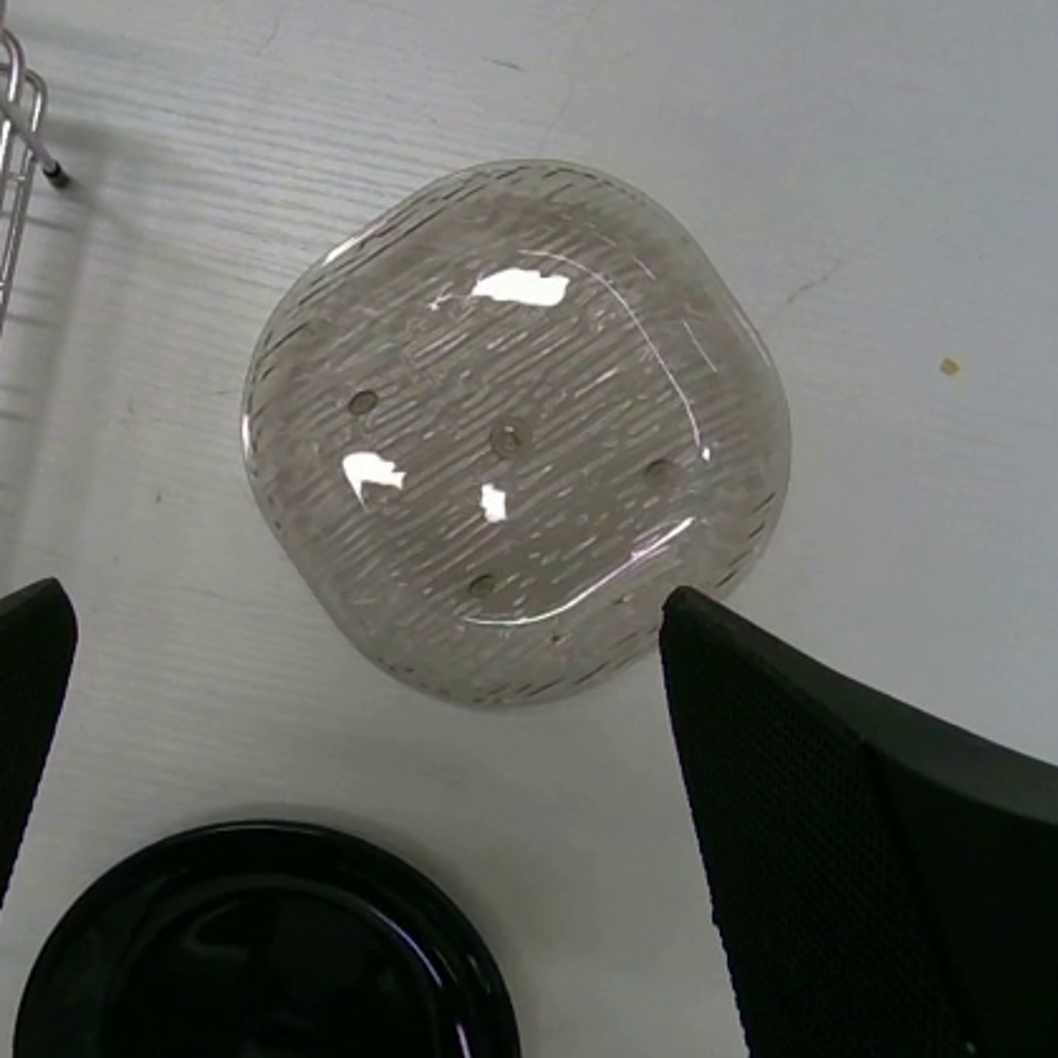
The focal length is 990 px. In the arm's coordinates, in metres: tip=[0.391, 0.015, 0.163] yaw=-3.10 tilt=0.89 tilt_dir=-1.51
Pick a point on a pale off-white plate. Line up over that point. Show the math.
Pale off-white plate: at (513, 427)
Spot straight below the gripper: (400, 553)
Error right in the image ≈ 0.035 m
Error up in the image ≈ 0.038 m
Image right, in the arm's axes = (cos(yaw), sin(yaw)) = (cos(-3.10), sin(-3.10)) = (-0.999, -0.042)
Image up, in the arm's axes = (-sin(yaw), cos(yaw)) = (0.042, -0.999)
Move = error right · image right + error up · image up = 0.035 · (-0.999, -0.042) + 0.038 · (0.042, -0.999) = (-0.033, -0.039) m
Target = tip + move = (0.391, 0.015) + (-0.033, -0.039) = (0.358, -0.024) m
Distance to move = √((-0.033)² + (-0.039)²) = 0.051 m
Lined up before moving (within 0.02 m)? 0.051 ≥ 0.02, so no
